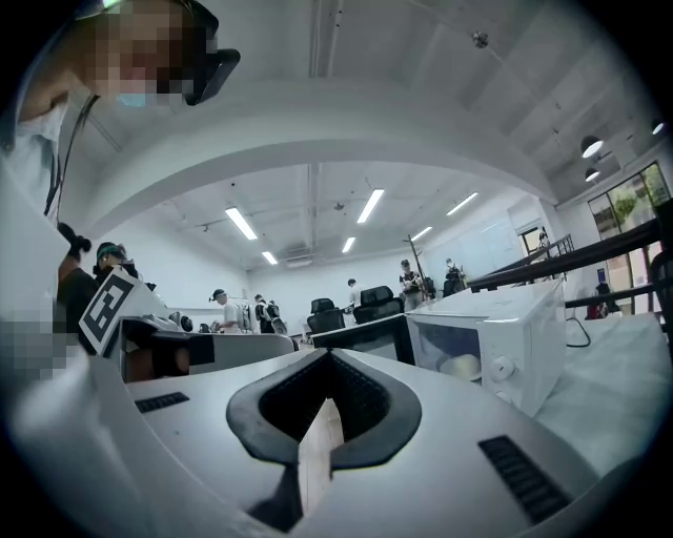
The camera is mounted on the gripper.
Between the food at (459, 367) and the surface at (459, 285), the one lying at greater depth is the surface at (459, 285).
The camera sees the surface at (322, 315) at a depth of 212.2 centimeters.
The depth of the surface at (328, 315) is 214.4 centimeters.
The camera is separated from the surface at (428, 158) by 121.6 centimeters.
